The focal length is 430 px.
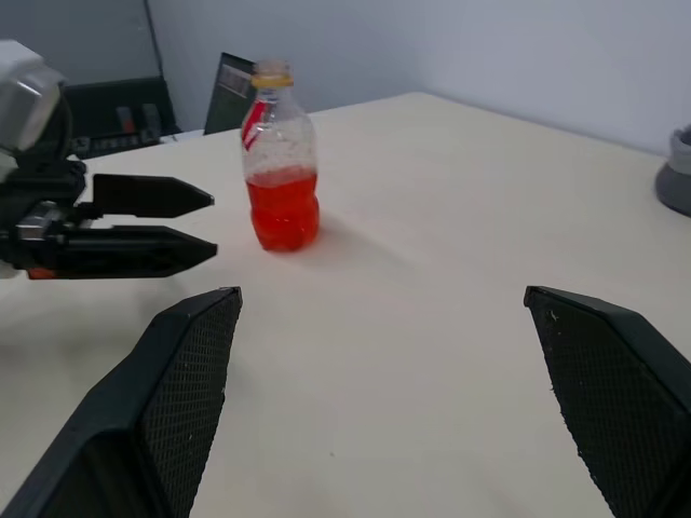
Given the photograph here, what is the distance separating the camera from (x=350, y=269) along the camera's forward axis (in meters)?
0.360

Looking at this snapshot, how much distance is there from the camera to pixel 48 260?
0.226 m

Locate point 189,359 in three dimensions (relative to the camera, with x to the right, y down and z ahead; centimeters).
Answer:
(-2.5, 1.7, 7.2)

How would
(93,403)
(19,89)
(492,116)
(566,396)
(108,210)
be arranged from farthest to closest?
(492,116)
(108,210)
(19,89)
(566,396)
(93,403)

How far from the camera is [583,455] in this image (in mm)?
79

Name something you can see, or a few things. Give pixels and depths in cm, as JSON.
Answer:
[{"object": "dark screen", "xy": [233, 82], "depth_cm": 96.7}]

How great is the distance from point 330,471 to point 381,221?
0.257 metres

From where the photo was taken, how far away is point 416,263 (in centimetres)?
36.0

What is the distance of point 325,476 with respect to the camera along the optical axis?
0.689 feet

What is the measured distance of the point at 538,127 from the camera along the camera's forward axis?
652 mm

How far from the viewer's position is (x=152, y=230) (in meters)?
0.240

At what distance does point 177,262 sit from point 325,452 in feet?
0.436

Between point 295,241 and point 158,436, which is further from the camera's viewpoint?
point 295,241

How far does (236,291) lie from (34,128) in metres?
0.198

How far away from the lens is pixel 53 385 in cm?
25.6

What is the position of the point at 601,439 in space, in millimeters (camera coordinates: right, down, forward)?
(46, 31, 74)

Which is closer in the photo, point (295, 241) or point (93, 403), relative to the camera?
point (93, 403)

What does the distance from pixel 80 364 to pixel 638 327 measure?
11.68 inches
